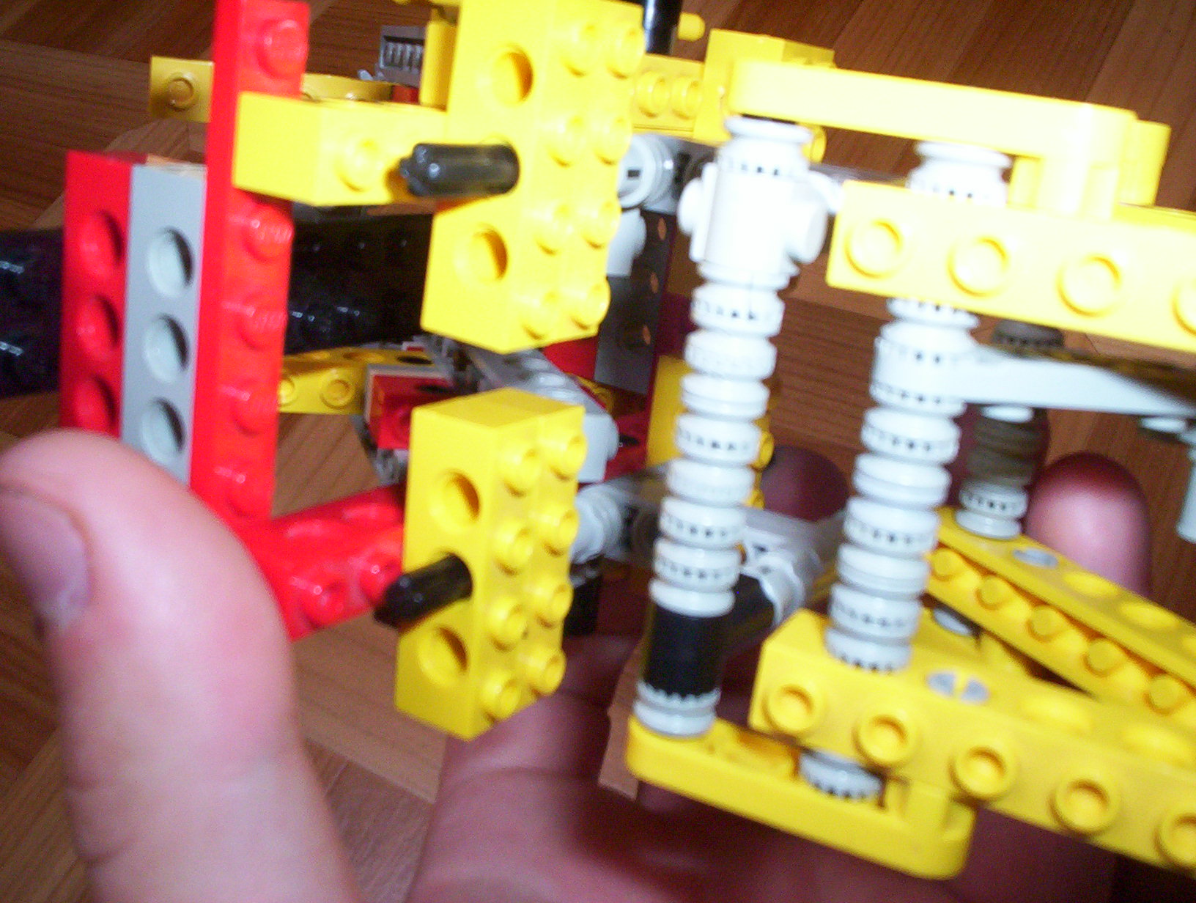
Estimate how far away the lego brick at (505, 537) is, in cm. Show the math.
Opposite edges: (503, 388), (475, 736)
Physical size ≈ 3.6 cm
Size in pixels = sqrt((503 - 475)^2 + (736 - 388)^2) = 349 px
Focal length ≈ 1320 px
Depth = focal length * physical size / size in pixels = 1320 * 3.6 / 349 = 13.6 cm
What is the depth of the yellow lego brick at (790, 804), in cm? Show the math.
Opposite edges: (629, 732), (968, 846)
Physical size ≈ 3.3 cm
Size in pixels = sqrt((968 - 629)^2 + (846 - 732)^2) = 358 px
Depth = focal length * physical size / size in pixels = 1320 * 3.3 / 358 = 12.2 cm
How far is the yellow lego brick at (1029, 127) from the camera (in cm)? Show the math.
Opposite edges: (727, 106), (1160, 169)
Physical size ≈ 3.4 cm
Size in pixels = sqrt((1160 - 727)^2 + (169 - 106)^2) = 438 px
Depth = focal length * physical size / size in pixels = 1320 * 3.4 / 438 = 10.2 cm
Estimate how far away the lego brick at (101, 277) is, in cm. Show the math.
Opposite edges: (105, 152), (82, 427)
Physical size ≈ 2.7 cm
Size in pixels = sqrt((105 - 82)^2 + (427 - 152)^2) = 276 px
Depth = focal length * physical size / size in pixels = 1320 * 2.7 / 276 = 12.9 cm
